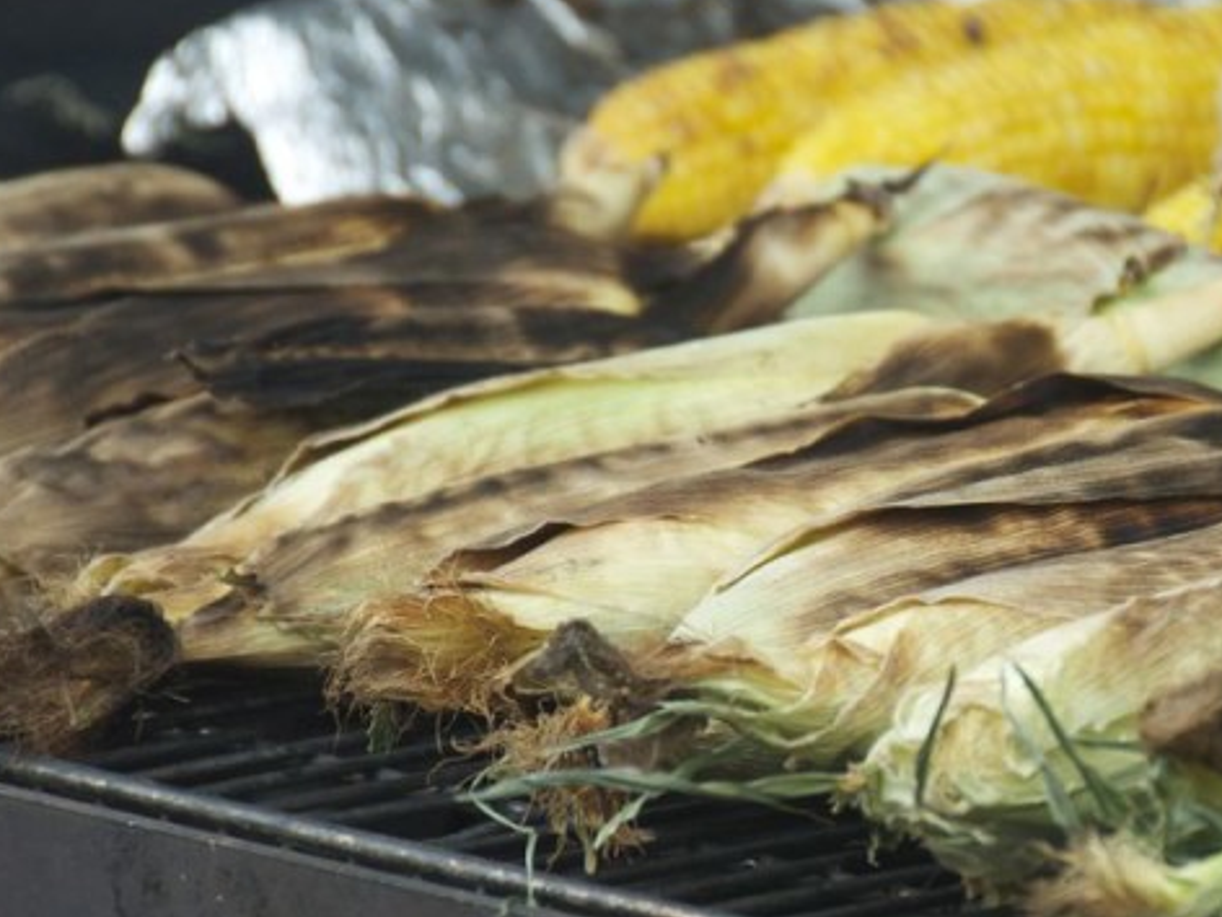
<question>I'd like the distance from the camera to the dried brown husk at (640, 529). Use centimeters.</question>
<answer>113.9</answer>
